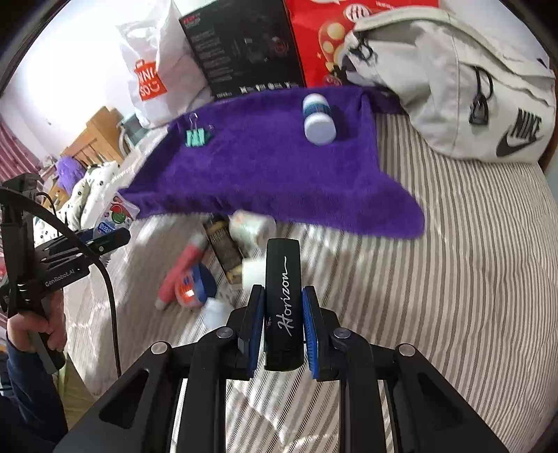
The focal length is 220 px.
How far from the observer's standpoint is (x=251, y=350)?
0.241ft

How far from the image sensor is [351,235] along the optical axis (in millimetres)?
178

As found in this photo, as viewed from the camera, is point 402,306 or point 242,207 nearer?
point 402,306

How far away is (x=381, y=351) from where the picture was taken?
0.070m

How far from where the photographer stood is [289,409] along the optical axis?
121 millimetres

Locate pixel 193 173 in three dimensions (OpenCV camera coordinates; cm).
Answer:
(-12.7, -9.0, 27.4)

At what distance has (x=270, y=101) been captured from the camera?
0.285 m

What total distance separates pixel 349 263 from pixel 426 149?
0.185m

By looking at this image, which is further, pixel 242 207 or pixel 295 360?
pixel 242 207

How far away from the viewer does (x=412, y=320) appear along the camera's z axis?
0.133 m

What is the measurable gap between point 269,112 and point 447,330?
1.164 ft

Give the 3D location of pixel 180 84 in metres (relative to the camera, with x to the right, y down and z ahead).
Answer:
(-0.218, -0.323, 0.328)

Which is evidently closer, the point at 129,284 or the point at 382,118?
the point at 129,284

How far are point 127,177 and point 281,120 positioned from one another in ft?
1.136

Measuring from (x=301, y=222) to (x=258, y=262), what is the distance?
57 mm

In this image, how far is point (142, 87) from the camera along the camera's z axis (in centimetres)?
30.7

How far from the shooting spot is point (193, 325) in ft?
0.563

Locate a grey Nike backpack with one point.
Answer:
[464, 87]
